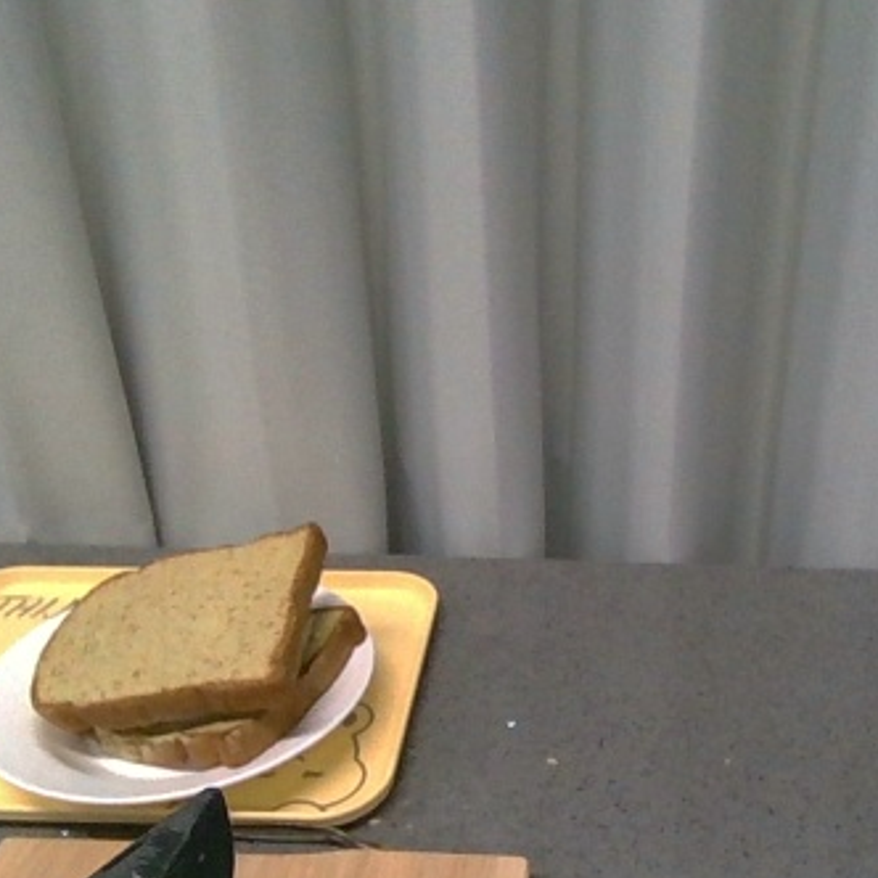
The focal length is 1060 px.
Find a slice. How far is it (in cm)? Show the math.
Location: (194, 636)
Edges: (34, 678), (307, 614)
Span in pixels = √((307 − 34)² + (678 − 614)²) = 280 px
Actual span ≈ 14.4 cm
Distance = focal length × actual span ÷ span in pixels = 1060 × 14.4 ÷ 280 = 54.5 cm
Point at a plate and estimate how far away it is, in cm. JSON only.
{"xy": [30, 752], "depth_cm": 51.3}
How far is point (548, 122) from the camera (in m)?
0.620
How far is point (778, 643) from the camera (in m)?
0.642
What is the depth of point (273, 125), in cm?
58.7
